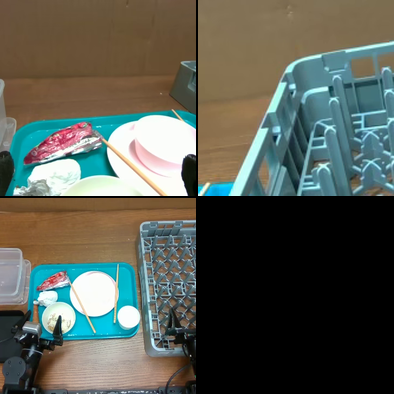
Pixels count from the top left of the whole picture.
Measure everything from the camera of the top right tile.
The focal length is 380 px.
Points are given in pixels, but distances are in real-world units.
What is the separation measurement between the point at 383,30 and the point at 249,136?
25.4 cm

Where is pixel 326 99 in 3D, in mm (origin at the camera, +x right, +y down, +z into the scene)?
(37, 2, 468)

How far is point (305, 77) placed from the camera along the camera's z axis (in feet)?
1.51

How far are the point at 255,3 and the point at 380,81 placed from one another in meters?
0.25

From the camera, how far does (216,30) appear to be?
2.049 ft

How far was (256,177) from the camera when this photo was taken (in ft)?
0.93

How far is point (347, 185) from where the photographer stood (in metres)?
0.35

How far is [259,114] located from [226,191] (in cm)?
19.7

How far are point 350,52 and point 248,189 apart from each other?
9.20 inches

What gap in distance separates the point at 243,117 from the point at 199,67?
130 mm

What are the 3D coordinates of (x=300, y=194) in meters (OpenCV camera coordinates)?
(0.004, 0.094, 0.372)

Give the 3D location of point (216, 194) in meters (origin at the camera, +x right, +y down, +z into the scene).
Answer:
(-0.087, 0.105, 0.421)

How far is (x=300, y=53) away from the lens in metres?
0.62

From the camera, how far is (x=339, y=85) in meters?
0.45

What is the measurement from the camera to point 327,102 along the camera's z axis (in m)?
0.47

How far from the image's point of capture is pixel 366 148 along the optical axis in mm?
404

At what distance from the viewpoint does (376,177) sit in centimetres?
36.3
